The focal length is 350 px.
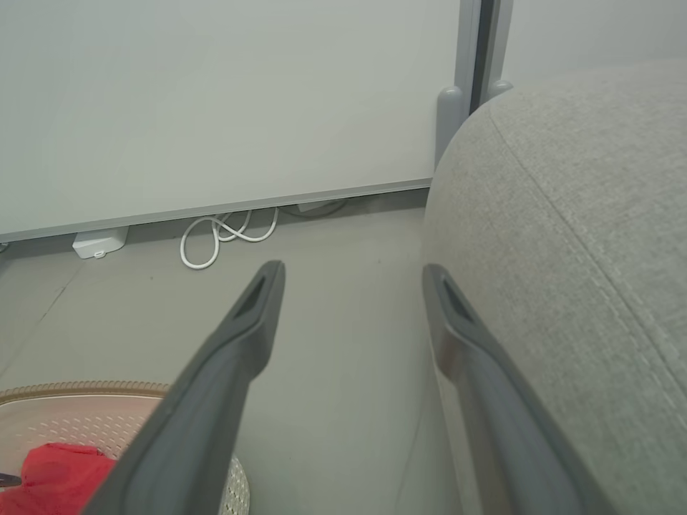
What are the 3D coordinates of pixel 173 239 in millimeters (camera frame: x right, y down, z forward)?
(-358, -39, 745)

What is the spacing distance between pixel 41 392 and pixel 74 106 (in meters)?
0.432

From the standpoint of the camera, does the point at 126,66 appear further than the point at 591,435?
Yes

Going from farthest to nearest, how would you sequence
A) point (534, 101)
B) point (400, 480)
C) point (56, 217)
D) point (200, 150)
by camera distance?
point (56, 217), point (200, 150), point (400, 480), point (534, 101)

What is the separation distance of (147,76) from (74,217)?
34.5cm

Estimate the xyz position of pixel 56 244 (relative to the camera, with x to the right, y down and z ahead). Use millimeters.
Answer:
(-646, -30, 790)

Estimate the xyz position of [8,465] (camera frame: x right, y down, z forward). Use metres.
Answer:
(-0.354, 0.220, 0.360)

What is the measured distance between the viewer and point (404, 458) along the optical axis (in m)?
0.395

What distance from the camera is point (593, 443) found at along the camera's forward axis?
4.37 inches

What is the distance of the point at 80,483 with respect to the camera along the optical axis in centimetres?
36.8

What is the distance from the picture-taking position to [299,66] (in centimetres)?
50.8

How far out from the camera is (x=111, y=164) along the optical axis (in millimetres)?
606

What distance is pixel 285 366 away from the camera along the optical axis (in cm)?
49.9

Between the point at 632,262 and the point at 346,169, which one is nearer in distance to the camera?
the point at 632,262

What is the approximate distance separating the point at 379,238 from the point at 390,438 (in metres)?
0.355

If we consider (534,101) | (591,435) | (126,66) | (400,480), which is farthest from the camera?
(126,66)

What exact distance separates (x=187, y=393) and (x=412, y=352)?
452 millimetres

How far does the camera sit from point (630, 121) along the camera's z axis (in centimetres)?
17.5

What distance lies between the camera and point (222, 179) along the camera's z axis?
0.634 m

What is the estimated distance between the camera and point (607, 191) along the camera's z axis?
150 millimetres

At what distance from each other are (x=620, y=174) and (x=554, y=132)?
0.056 metres

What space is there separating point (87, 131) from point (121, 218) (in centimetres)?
17.6

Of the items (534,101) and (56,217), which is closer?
(534,101)
